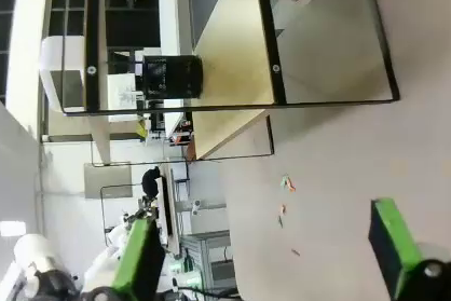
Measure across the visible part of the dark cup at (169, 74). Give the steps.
True size ≈ 7.5 cm
Endpoints: (169, 56), (169, 98)
Size in the image = 98 − 56 = 42 px
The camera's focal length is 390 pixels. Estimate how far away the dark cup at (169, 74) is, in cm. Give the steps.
Depth = focal length × true size / size in the image = 390 × 7.5 / 42 = 69.6 cm
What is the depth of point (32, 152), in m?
5.384
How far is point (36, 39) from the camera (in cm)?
586.5
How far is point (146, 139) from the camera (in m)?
6.520
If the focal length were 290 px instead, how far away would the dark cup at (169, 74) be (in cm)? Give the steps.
Depth = focal length × true size / size in the image = 290 × 7.5 / 42 = 51.8 cm
